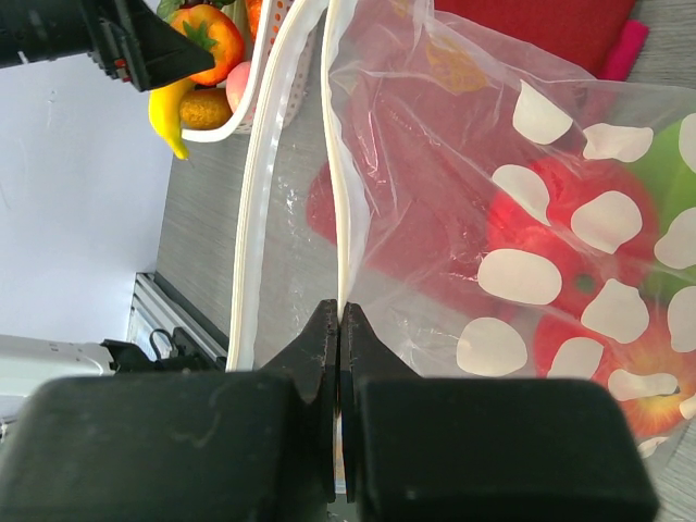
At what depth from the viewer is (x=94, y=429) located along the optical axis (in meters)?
0.03

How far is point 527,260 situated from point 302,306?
0.947 feet

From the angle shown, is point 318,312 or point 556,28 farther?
point 556,28

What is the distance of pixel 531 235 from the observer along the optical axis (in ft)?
0.84

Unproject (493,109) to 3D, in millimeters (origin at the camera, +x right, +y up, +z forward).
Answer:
(91, 96, 269)

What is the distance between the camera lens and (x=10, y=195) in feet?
2.18

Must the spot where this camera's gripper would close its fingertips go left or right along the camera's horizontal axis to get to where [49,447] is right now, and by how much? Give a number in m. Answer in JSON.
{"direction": "left", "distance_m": 0.020}

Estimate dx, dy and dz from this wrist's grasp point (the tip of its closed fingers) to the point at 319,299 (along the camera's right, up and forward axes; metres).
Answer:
(-0.031, -0.025, 0.322)

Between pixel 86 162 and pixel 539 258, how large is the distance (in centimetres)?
74.8

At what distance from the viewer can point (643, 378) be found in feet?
0.78

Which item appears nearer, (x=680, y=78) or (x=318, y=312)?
(x=318, y=312)

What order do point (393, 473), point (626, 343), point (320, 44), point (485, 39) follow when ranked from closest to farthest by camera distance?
point (393, 473) < point (626, 343) < point (485, 39) < point (320, 44)

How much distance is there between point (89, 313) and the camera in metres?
0.81

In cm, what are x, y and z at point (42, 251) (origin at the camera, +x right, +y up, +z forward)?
(-52.7, 1.5, 72.4)

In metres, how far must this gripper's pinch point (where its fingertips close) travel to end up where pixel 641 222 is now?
0.20

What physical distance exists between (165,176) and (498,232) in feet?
2.23

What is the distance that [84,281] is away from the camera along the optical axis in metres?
0.79

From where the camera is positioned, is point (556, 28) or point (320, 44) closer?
point (556, 28)

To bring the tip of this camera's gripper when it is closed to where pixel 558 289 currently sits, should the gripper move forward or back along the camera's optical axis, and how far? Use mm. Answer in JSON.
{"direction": "forward", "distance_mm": 101}

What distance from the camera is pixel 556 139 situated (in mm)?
263

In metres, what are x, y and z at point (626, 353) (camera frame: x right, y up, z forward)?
(0.157, -0.053, 0.239)

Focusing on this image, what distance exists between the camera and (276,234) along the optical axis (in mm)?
525

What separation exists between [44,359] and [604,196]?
557 millimetres

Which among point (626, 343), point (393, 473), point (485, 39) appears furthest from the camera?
point (485, 39)

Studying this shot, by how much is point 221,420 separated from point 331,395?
4.8 centimetres

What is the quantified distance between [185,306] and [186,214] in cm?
15.1

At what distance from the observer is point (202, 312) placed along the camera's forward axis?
656mm
